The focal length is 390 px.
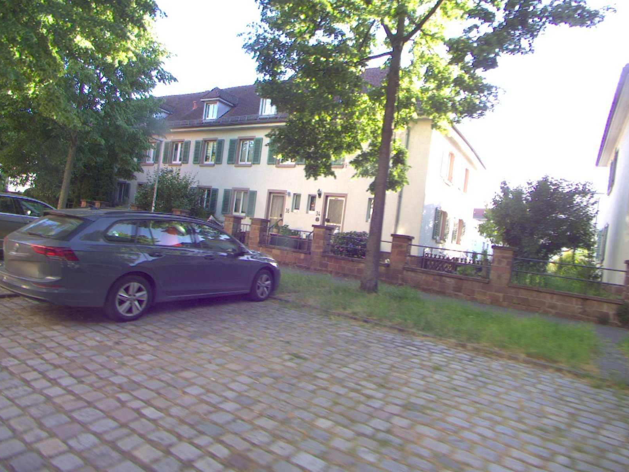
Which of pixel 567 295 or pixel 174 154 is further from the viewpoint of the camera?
pixel 174 154

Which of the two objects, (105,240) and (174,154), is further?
(174,154)

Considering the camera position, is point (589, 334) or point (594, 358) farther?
point (589, 334)

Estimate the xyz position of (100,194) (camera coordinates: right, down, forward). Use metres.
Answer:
(-12.60, -2.34, 23.50)

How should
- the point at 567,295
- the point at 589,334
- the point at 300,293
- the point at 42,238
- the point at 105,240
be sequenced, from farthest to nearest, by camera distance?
1. the point at 567,295
2. the point at 300,293
3. the point at 589,334
4. the point at 105,240
5. the point at 42,238

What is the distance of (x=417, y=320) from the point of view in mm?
6561

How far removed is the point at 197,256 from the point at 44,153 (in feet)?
54.7

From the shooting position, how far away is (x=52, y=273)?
15.3ft

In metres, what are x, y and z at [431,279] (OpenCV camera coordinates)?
(3.45, 1.22, 11.32)

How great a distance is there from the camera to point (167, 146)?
25.2 m

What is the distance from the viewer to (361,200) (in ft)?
56.6

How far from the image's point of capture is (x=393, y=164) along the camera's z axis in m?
10.00

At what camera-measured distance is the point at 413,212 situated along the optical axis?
15879 mm

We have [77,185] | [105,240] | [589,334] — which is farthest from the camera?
[77,185]

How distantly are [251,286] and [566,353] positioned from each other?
519 centimetres

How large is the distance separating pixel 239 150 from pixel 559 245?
1616 cm

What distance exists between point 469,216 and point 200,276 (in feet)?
63.9

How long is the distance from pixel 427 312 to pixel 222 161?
1767cm

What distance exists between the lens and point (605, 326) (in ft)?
27.7

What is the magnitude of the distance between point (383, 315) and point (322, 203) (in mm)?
11931

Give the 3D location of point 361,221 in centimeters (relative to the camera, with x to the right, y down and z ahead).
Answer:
(209, -62, 1721)

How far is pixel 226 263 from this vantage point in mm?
6650

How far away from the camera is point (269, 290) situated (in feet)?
25.4
